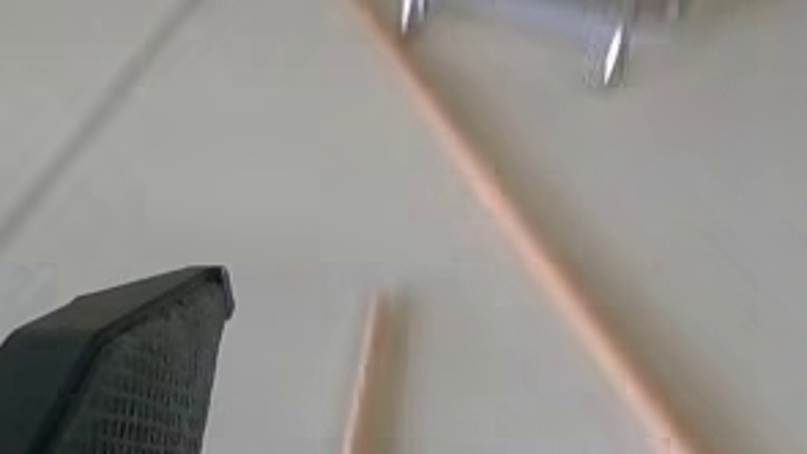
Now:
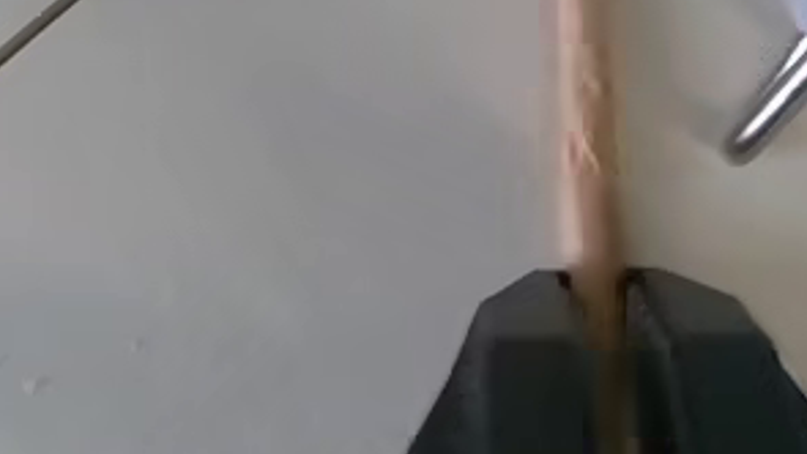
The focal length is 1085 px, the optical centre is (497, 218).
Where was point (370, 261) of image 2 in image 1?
[287, 125]
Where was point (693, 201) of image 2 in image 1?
[409, 64]
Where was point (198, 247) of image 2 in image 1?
[214, 143]
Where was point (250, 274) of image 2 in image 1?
[239, 146]
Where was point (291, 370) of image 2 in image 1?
[266, 173]
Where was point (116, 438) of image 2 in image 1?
[200, 219]
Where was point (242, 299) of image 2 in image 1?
[238, 155]
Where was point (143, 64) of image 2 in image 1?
[170, 88]
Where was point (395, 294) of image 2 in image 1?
[300, 132]
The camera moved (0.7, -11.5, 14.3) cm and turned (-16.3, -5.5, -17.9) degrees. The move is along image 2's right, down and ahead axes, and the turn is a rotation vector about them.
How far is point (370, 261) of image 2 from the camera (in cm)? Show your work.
Same point in image 1: (287, 125)
Lens distortion: small
Without the rotation = (287, 125) rotated by (16.3, 5.5, 17.9) degrees = (472, -244)
Parallax in y = -244 - 261 = -505 px
Pixels from centre = -244 - 218 = -462 px
Depth = (focal length * move down - pixels from centre * move ahead) / parallax = (1085 * (-11.5) - (-462) * 14.3) / (-505) = (-12477.5 - (-6606.6)) / (-505) = -5870.9 / (-505) = 11.6 cm
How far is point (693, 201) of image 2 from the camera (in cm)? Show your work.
Same point in image 1: (409, 64)
Lens distortion: small
Without the rotation = (409, 64) rotated by (16.3, 5.5, 17.9) degrees = (616, -273)
Parallax in y = -273 - 201 = -474 px
Pixels from centre = -273 - 218 = -491 px
Depth = (focal length * move down - pixels from centre * move ahead) / parallax = (1085 * (-11.5) - (-491) * 14.3) / (-474) = (-12477.5 - (-7021.3)) / (-474) = -5456.2 / (-474) = 11.5 cm
